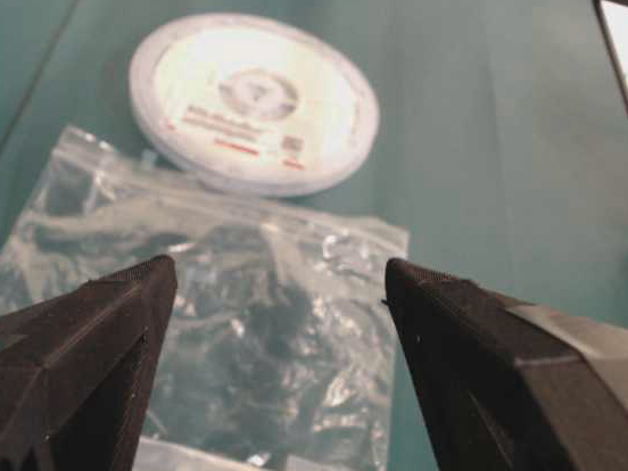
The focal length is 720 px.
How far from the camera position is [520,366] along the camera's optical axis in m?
0.09

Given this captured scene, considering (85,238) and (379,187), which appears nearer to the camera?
(85,238)

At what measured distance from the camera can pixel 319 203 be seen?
45.5cm

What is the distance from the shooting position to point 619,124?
0.59 meters

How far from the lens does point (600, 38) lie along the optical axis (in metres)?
0.67

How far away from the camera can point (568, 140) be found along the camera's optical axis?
22.04 inches

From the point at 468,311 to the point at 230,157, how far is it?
35.3 cm

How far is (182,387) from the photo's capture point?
355 millimetres

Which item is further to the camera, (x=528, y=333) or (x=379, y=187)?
(x=379, y=187)

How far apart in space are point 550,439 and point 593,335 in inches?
0.90

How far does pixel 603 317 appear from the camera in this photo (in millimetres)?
459

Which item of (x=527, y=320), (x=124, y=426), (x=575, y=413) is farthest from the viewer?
(x=124, y=426)

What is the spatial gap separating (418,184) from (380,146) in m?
0.04

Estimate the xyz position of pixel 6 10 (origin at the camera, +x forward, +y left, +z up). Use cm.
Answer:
(49.0, 21.1, 15.4)

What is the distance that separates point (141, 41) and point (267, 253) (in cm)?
19.4

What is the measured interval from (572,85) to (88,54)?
388mm

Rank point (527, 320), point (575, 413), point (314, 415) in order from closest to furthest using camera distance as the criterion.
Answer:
1. point (575, 413)
2. point (527, 320)
3. point (314, 415)

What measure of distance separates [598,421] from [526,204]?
44.3 cm

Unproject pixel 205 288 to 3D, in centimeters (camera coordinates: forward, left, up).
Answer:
(39.3, 5.9, -2.9)

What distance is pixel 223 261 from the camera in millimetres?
407

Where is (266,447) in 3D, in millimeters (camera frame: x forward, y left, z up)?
(349, 23, -102)

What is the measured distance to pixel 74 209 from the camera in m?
0.40

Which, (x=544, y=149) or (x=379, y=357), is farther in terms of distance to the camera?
(x=544, y=149)
